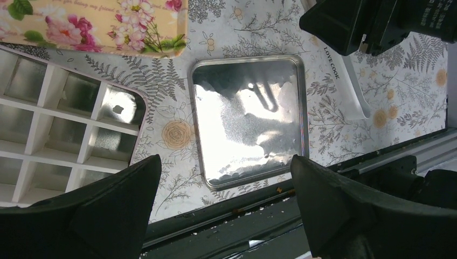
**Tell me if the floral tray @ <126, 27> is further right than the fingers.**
No

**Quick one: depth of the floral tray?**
Looks like 27.5 centimetres.

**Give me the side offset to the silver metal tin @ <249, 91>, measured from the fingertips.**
3.2 centimetres to the right, roughly.

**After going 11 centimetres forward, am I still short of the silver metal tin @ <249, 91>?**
Yes

